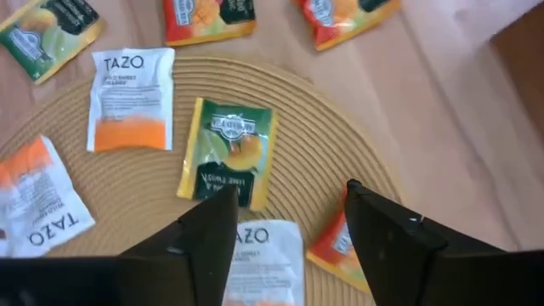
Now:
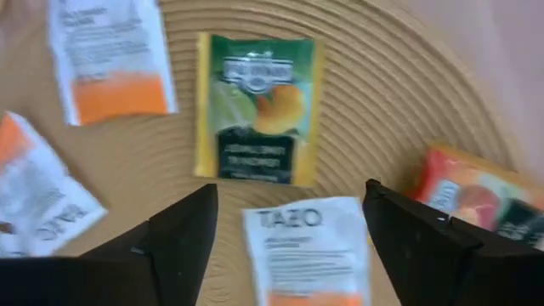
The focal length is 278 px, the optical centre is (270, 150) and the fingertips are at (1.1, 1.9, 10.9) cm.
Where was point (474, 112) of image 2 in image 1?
[374, 165]
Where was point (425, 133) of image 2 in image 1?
[343, 178]
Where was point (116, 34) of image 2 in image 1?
[140, 92]
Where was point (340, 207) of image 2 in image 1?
[283, 228]
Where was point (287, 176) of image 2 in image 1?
[245, 201]
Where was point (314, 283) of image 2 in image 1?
[260, 294]
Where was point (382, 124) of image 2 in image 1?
[315, 169]
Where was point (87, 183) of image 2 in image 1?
[84, 198]
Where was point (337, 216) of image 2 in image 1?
[280, 235]
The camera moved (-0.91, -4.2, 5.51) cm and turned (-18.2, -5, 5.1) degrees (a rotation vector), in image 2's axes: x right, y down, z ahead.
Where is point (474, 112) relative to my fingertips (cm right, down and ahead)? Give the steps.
Match in image 1: (374, 165)
Lens distortion: small
Corrected for the turn = (374, 165) rotated by (18.2, 5, -5.1) degrees = (405, 62)
Shift in x = 405 - 474 = -69 px
Pixels from centre = 405 - 270 = 135 px
Depth = (focal length * move right - pixels from centre * move ahead) / shift = (278 * (-0.91) - 135 * 5.51) / (-69) = (-252.98 - 743.85) / (-69) = -996.83 / (-69) = 14.4 cm
Right of the camera = (x - centre x) * depth / focal length = (474 - 270) * 14.4 / 278 = 10.6 cm
Down from the camera = (y - centre y) * depth / focal length = (112 - 150) * 14.4 / 278 = -2.0 cm
Offset = (right, down, depth) - fingertips = (10.6, -2.0, 14.4) - (1.1, 1.9, 10.9) = (9.5, -3.9, 3.5) cm
Would closing now pinch that exact spot? no
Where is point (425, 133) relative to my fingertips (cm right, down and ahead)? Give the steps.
Match in image 1: (343, 178)
Lens distortion: small
Corrected for the turn = (343, 178) rotated by (18.2, 5, -5.1) degrees = (370, 80)
Shift in x = 370 - 425 = -55 px
Pixels from centre = 370 - 270 = 100 px
Depth = (focal length * move right - pixels from centre * move ahead) / shift = (278 * (-0.91) - 100 * 5.51) / (-55) = (-252.98 - 551) / (-55) = -803.98 / (-55) = 14.6 cm
Right of the camera = (x - centre x) * depth / focal length = (425 - 270) * 14.6 / 278 = 8.1 cm
Down from the camera = (y - centre y) * depth / focal length = (133 - 150) * 14.6 / 278 = -0.9 cm
Offset = (right, down, depth) - fingertips = (8.1, -0.9, 14.6) - (1.1, 1.9, 10.9) = (7.0, -2.8, 3.7) cm
Would closing now pinch that exact spot? no
